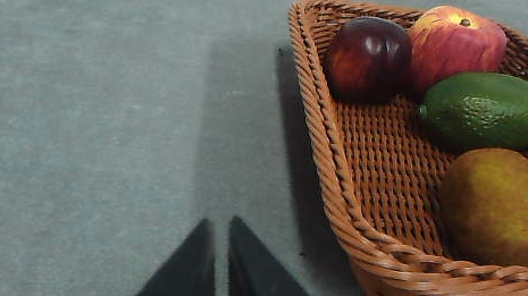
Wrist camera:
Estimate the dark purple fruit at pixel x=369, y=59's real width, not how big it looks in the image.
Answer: around 6.1 cm
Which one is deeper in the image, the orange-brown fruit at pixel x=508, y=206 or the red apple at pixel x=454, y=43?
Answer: the red apple
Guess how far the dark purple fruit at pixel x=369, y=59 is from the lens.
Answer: around 36.8 cm
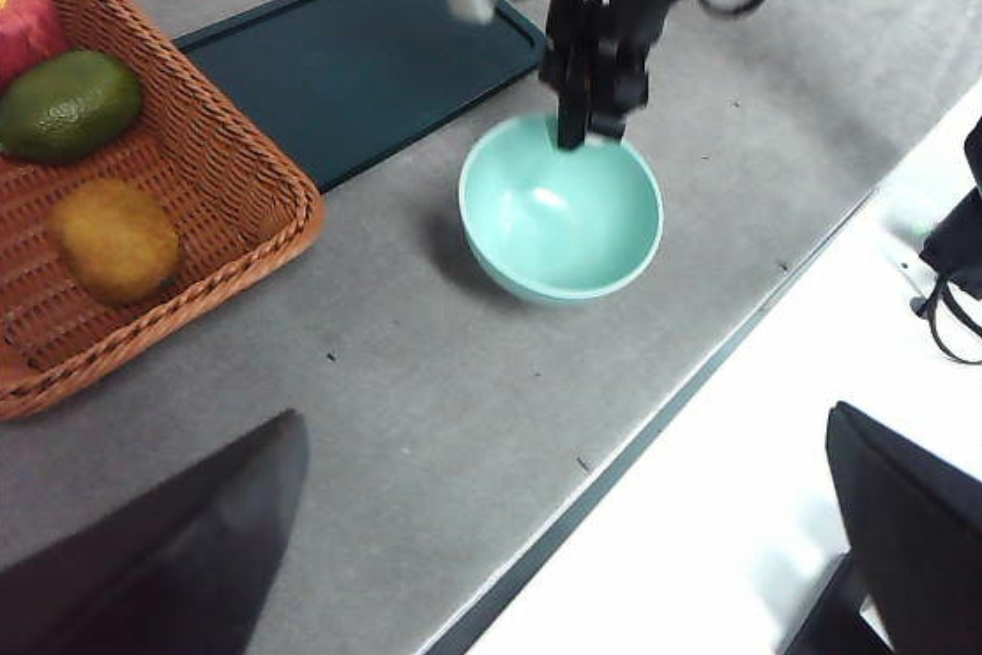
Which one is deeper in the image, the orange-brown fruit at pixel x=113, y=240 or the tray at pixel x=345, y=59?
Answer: the tray
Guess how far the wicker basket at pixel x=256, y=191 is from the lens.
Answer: around 46.9 cm
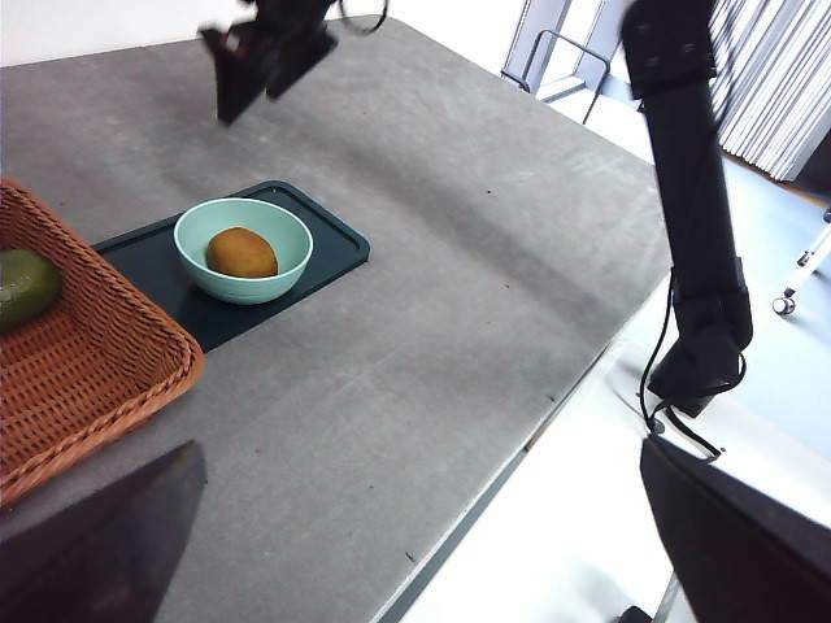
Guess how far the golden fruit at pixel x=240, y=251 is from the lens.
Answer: around 54.3 cm
